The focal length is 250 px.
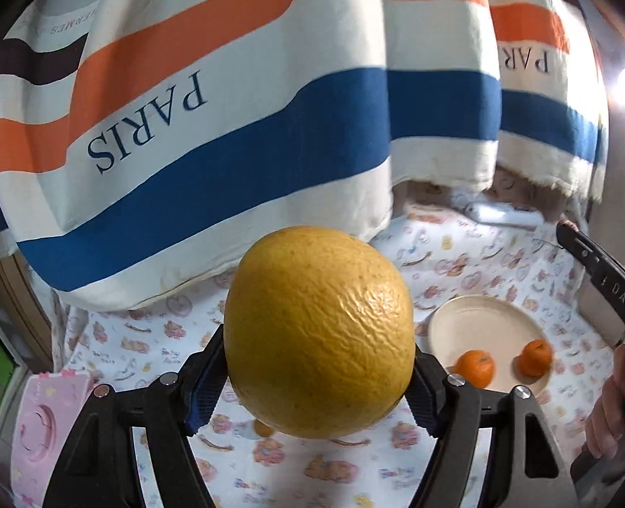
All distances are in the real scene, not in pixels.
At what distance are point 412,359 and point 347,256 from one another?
1.74 inches

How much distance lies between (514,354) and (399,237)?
238 mm

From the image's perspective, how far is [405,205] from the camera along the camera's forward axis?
0.327 metres

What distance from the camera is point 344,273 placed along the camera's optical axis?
78mm

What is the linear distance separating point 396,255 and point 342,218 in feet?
0.468

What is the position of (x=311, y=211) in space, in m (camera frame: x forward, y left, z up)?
(0.162, 0.001, 0.028)

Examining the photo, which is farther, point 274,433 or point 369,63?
point 274,433

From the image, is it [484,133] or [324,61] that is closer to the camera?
[324,61]

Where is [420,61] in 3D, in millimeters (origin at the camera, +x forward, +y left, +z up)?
(157, -94, 167)

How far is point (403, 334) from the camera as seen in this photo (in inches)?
3.04

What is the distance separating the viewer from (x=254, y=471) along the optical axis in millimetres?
162

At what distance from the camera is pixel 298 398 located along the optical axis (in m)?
0.069

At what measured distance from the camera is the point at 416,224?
0.275m

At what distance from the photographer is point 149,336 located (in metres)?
0.280

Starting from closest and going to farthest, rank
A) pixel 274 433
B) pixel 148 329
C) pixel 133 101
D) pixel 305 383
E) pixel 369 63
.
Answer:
pixel 305 383 < pixel 369 63 < pixel 133 101 < pixel 274 433 < pixel 148 329

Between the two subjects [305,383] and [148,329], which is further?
[148,329]

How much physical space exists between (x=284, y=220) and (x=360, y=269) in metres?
0.125

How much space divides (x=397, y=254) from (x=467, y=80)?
0.652 feet

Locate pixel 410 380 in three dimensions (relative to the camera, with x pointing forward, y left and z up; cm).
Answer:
(8.3, -3.8, -4.8)

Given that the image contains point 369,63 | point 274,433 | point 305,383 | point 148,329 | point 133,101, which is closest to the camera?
point 305,383

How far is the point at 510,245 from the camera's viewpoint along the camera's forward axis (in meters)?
0.287

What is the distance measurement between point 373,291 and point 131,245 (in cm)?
22.4

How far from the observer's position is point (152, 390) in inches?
2.35
